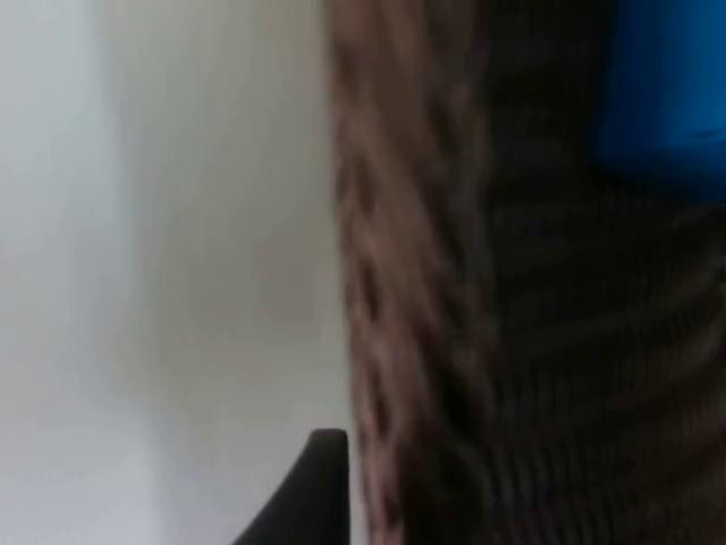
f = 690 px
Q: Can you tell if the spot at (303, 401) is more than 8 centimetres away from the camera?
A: yes
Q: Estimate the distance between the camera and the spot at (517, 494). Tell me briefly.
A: Roughly 18.8 centimetres.
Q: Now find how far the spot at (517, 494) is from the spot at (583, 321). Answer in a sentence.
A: It's about 5.1 centimetres.
